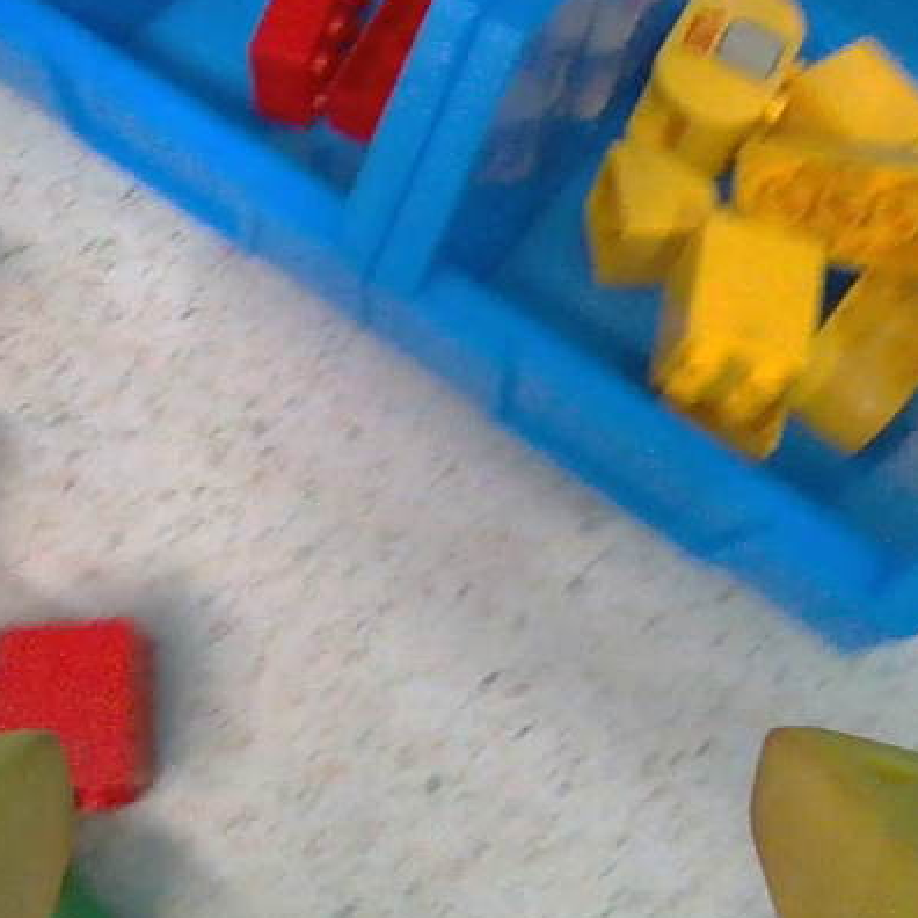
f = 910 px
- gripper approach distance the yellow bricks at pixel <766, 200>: 8.6 in
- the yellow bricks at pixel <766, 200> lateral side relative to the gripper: right
